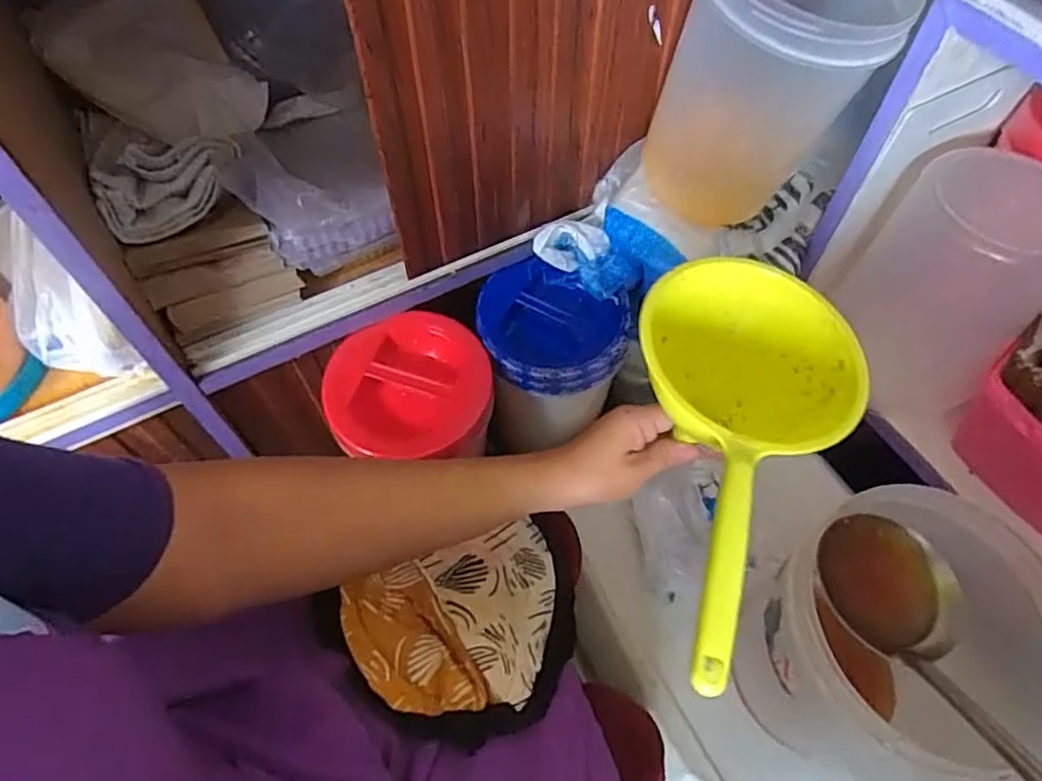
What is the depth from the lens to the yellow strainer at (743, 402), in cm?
35.0
